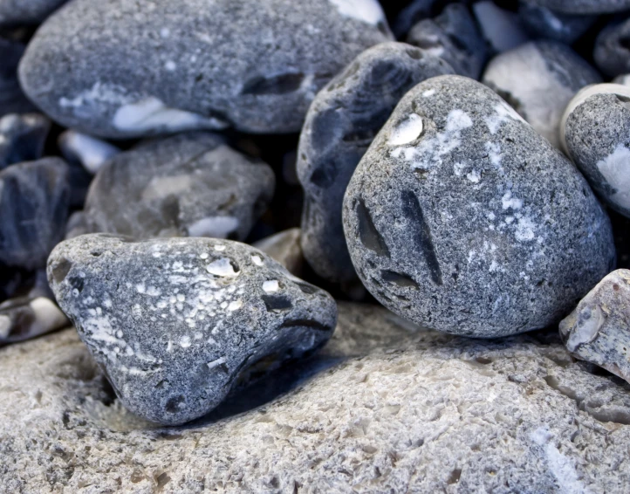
The estimated length of the gray rock at pixel (184, 318) is 3.1 inches.
